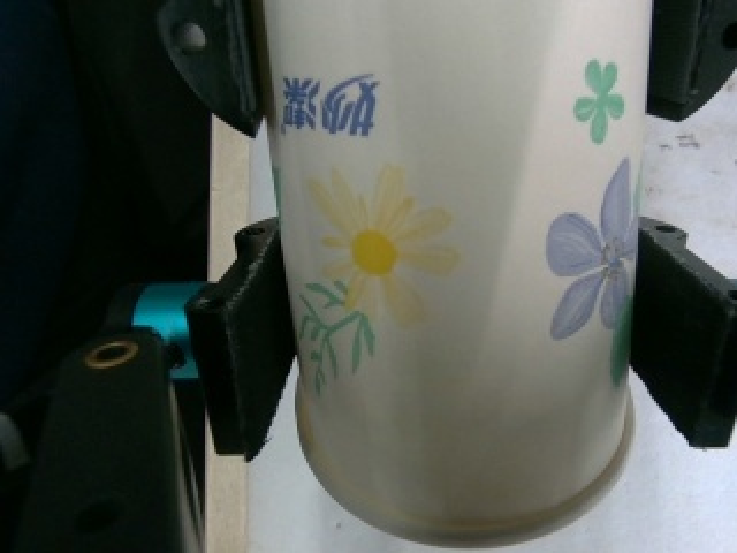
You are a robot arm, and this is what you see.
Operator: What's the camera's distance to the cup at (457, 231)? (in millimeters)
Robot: 67mm.
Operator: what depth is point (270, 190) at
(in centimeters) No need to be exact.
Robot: 18cm.
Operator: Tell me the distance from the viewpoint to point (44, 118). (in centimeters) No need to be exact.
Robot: 26cm.
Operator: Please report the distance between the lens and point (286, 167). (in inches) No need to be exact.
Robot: 3in.
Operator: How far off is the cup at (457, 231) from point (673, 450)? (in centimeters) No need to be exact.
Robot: 15cm.
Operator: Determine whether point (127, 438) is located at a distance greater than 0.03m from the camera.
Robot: Yep.
